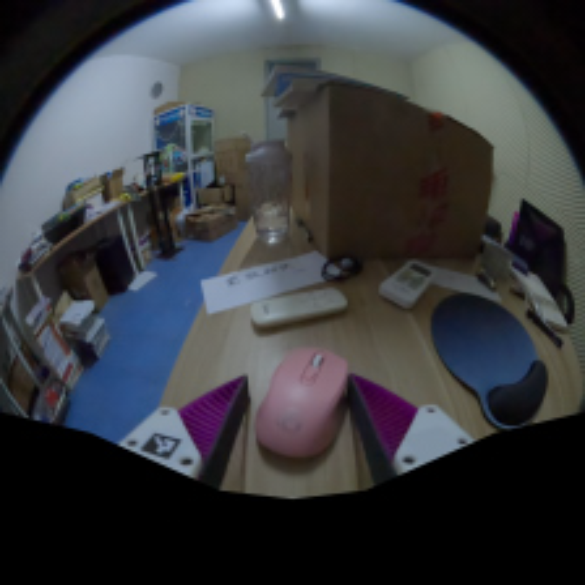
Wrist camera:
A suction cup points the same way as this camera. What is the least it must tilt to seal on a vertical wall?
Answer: 36°.
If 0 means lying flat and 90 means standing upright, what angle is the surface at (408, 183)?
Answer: 89°.
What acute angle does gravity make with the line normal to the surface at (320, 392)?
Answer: 13°.
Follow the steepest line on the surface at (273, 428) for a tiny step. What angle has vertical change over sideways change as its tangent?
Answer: 41°.
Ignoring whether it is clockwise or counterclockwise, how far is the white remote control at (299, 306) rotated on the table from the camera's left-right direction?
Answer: 15°.
